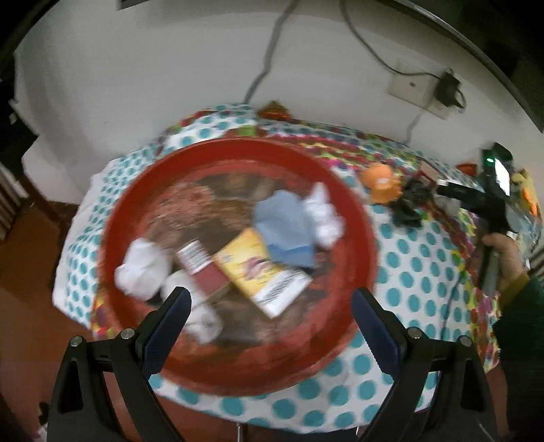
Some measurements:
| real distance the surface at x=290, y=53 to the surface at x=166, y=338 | 17 in |
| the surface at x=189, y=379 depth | 5 in |
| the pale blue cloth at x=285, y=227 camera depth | 8 in |
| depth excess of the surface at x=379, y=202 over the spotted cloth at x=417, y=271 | 2 in |
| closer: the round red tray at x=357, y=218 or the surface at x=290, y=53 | the round red tray at x=357, y=218 |
